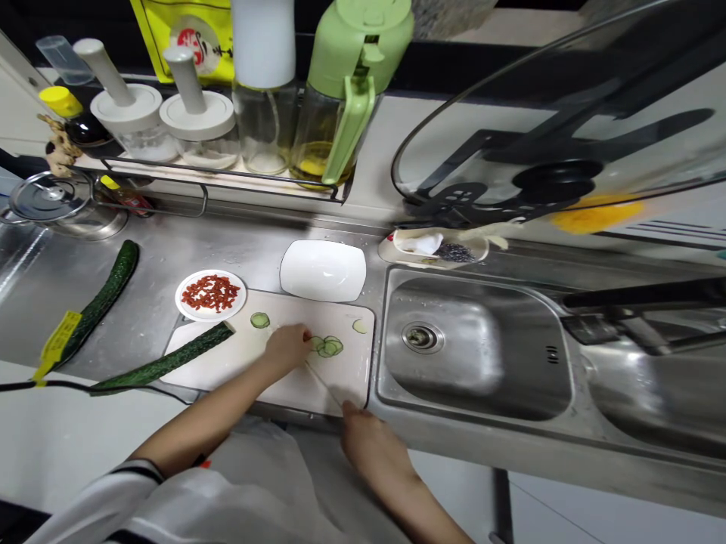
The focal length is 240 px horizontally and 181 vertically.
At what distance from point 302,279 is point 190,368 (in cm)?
32.4

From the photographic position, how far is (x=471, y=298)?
0.852m

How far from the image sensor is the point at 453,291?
0.855 meters

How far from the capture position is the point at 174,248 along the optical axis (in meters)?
0.458

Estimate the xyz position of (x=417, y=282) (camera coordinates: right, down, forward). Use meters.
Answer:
(0.139, 0.037, 0.793)

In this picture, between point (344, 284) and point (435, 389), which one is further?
point (435, 389)

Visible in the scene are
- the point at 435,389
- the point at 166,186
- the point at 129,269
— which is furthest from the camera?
the point at 435,389

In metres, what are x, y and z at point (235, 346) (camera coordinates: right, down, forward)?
(-0.239, 0.199, 0.427)

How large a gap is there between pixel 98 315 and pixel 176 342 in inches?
7.42

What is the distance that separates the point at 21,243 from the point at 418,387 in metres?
1.117

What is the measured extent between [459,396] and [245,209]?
810 mm

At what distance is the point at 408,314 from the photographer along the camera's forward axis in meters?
0.810

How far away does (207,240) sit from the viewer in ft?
1.616

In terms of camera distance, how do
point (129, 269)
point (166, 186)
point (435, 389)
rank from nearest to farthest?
point (129, 269) → point (166, 186) → point (435, 389)

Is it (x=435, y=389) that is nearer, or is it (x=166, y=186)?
(x=166, y=186)

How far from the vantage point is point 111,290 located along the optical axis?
1.152 feet

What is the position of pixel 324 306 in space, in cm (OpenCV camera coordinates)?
(-7.9, 9.7, 51.8)

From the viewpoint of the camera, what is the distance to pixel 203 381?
0.381 metres

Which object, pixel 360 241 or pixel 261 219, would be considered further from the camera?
pixel 360 241

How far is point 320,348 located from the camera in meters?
0.483

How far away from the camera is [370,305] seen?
0.558m

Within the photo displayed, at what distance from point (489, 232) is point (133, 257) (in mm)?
698

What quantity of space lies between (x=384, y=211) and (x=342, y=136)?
35.5 cm
